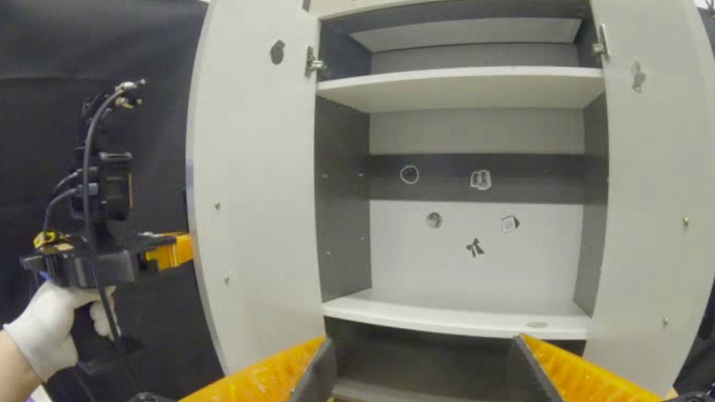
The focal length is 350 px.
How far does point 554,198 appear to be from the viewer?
65.7cm

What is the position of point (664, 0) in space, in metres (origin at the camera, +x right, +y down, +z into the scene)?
(0.242, -0.202, 0.148)

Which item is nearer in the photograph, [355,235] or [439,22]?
[439,22]

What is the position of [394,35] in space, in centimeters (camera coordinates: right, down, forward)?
(6.4, -39.3, 64.1)

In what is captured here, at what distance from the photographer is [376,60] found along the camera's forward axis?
0.768 meters

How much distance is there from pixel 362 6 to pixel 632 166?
509 millimetres

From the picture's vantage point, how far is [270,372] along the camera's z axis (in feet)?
0.376

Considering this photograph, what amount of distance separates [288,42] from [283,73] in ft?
0.204

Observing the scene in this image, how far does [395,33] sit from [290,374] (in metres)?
0.701

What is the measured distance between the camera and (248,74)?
421 mm

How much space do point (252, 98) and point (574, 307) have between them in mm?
724

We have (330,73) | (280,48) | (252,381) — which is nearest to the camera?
(252,381)

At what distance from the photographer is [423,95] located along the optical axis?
586 mm

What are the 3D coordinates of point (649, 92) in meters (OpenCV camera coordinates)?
(0.279, -0.128, 0.230)

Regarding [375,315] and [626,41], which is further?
[375,315]

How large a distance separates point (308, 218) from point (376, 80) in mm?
279

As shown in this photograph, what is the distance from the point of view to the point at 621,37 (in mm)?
272

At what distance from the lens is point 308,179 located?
57.9 cm

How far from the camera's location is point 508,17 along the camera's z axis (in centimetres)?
49.4

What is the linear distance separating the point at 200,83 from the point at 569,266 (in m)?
0.793

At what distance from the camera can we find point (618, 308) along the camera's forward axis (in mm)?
309

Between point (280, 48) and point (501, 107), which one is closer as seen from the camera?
point (280, 48)

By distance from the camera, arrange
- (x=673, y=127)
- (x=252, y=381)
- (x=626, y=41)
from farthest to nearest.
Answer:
(x=626, y=41) > (x=673, y=127) > (x=252, y=381)
